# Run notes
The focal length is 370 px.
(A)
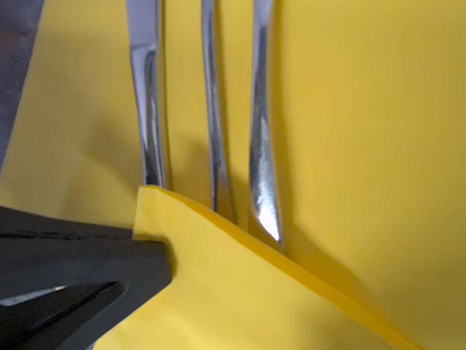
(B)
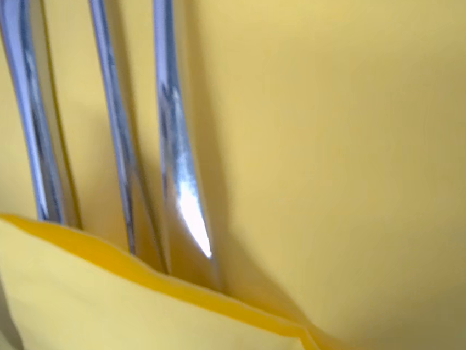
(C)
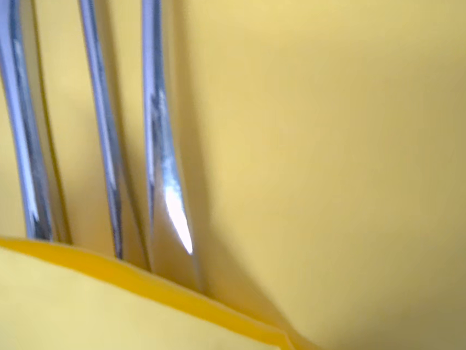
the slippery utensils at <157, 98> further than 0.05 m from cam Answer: Yep.
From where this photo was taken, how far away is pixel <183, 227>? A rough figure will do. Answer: 0.09 m.
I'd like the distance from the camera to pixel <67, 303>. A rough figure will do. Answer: 0.09 m.
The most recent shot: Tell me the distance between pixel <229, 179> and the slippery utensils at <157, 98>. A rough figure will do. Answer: 0.02 m.
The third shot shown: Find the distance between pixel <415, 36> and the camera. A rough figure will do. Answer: 0.06 m.
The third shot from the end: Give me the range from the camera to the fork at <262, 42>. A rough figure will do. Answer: 0.11 m.
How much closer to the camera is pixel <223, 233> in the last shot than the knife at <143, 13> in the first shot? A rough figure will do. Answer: 0.04 m.
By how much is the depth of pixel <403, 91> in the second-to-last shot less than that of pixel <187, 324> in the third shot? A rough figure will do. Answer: 0.02 m.
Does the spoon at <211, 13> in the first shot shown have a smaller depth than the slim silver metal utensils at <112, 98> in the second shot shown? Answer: Nope.
